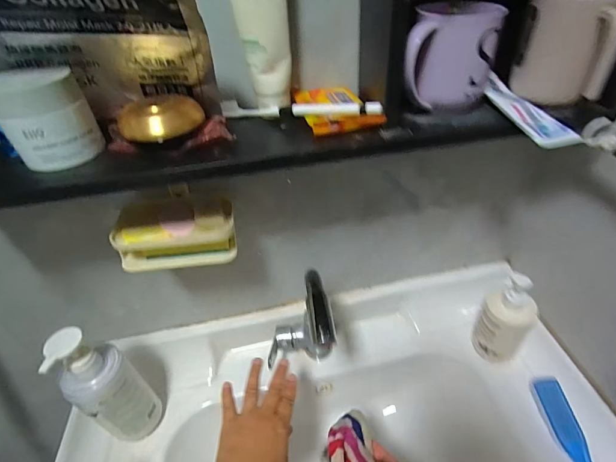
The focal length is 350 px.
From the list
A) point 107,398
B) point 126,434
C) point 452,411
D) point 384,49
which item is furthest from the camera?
point 452,411

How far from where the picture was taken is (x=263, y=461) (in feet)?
1.270

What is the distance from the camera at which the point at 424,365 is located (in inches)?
26.10

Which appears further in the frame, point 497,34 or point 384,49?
point 384,49

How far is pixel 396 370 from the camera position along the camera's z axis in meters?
0.673

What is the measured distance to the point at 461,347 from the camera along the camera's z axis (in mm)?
647

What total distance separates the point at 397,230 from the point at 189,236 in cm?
40.0

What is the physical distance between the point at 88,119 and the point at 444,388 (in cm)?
67.0

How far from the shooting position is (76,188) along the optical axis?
37.3 centimetres

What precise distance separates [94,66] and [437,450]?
0.731m

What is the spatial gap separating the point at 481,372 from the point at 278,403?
38.5 cm

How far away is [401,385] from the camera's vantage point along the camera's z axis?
66.3cm

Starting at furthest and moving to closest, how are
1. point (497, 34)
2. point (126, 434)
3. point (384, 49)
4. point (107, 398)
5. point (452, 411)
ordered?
point (452, 411) > point (126, 434) > point (107, 398) > point (384, 49) > point (497, 34)

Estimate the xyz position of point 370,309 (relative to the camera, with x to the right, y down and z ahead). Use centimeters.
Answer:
(12.5, 15.5, 68.9)

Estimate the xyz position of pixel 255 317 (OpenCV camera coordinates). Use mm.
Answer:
(-97, 165, 679)

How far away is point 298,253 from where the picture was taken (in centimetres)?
60.9

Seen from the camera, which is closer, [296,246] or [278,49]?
[278,49]

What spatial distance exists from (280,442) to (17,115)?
0.415 meters

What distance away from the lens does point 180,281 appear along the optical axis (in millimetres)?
607

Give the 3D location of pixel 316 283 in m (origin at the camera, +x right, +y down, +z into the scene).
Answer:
(0.012, 0.067, 0.447)

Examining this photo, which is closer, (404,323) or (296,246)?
(296,246)

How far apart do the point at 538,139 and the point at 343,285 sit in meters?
0.420

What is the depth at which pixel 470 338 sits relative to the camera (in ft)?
2.119
